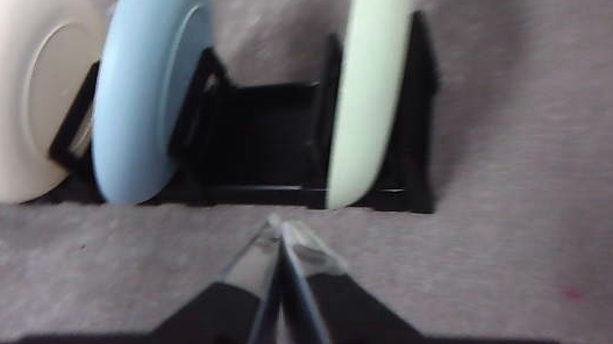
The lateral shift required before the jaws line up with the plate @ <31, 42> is 19.5 centimetres to the left.
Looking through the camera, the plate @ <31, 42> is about 41.1 centimetres away.
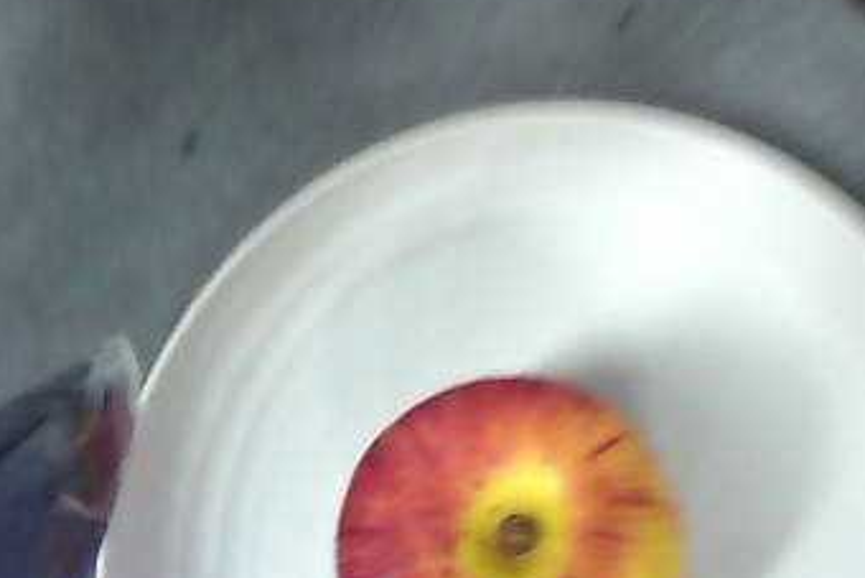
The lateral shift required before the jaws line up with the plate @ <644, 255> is 2.7 centimetres to the right.
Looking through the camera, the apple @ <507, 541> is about 21.0 centimetres away.
